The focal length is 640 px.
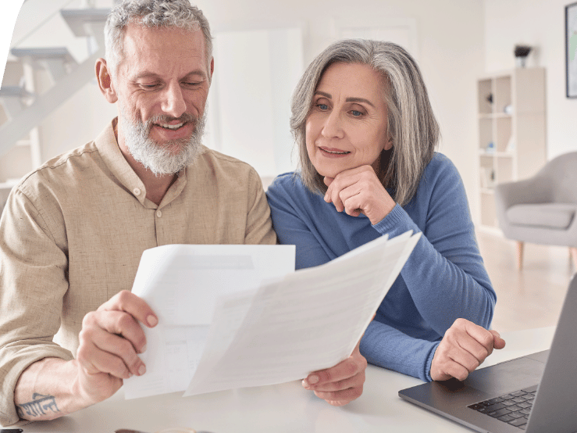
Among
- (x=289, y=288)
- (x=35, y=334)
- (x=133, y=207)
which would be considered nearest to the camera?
(x=289, y=288)

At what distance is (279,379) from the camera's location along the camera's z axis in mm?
851

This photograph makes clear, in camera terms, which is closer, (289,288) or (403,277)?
(289,288)

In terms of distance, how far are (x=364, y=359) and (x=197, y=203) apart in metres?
0.60

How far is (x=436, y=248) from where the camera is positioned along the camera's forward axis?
145 centimetres

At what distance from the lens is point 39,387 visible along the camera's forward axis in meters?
0.94

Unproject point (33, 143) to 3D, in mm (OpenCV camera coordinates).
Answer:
(-2502, -716, 6358)

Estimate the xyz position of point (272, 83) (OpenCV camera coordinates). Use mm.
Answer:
(-166, -1424, 6867)

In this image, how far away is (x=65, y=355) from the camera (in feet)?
3.72

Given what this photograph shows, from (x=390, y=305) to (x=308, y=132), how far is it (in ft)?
1.46

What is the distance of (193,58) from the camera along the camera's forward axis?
1309mm

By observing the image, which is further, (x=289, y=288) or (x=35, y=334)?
(x=35, y=334)

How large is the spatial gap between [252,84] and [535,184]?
3.08 meters

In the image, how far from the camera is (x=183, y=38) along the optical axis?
129 cm

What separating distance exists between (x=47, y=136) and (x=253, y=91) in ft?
7.06

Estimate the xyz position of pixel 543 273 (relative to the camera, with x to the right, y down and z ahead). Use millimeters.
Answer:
(1928, 435, 4812)

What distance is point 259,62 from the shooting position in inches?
269

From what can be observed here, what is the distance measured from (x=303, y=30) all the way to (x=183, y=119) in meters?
5.94

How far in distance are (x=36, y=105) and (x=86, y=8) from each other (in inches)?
29.8

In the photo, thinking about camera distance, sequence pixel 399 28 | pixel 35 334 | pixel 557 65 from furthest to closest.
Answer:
pixel 399 28 → pixel 557 65 → pixel 35 334

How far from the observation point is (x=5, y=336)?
3.60 ft

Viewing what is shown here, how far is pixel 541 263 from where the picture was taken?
5.18 metres

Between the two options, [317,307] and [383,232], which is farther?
[383,232]
